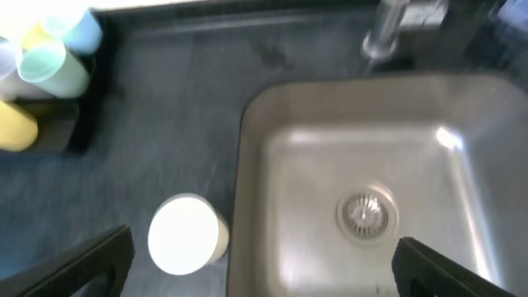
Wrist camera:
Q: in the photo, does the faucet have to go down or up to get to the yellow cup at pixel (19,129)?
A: down
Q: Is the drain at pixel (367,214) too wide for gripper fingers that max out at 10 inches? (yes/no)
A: No.
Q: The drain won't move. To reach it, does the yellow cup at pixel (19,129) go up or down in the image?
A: down
